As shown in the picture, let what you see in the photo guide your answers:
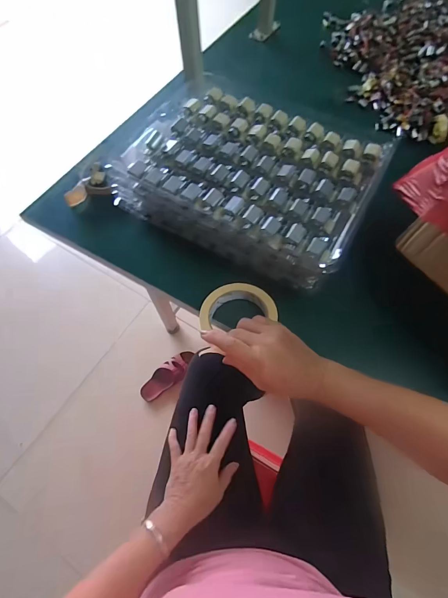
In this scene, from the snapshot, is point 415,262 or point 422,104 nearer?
point 415,262

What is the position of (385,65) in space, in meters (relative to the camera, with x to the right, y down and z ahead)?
(0.343, -0.495, 0.651)

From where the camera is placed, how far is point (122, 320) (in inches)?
45.55

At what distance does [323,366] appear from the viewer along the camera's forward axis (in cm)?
35.5

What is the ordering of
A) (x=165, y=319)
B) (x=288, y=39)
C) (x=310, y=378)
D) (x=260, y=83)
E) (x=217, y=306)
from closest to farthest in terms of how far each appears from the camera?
(x=310, y=378), (x=217, y=306), (x=260, y=83), (x=288, y=39), (x=165, y=319)

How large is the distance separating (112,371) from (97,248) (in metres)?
0.69

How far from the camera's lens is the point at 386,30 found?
2.307 feet

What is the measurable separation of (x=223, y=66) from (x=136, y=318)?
32.59 inches

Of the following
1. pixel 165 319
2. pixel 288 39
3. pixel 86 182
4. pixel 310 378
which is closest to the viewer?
pixel 310 378

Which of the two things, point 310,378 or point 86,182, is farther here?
point 86,182

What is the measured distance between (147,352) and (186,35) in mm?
916

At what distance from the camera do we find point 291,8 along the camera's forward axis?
82.1 cm

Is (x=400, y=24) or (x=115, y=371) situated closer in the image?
(x=400, y=24)

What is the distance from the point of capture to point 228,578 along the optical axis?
304mm

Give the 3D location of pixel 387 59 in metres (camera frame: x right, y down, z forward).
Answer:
(0.346, -0.507, 0.650)

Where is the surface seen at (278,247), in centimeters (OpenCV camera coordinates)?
(7.0, -6.6, 39.2)

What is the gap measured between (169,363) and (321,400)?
81.0 cm

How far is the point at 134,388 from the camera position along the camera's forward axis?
1.09m

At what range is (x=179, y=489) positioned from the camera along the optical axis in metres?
0.44

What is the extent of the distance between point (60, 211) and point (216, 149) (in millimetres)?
290

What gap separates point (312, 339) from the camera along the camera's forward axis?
57.4cm

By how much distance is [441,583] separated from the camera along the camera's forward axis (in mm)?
547

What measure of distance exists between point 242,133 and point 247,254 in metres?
0.20
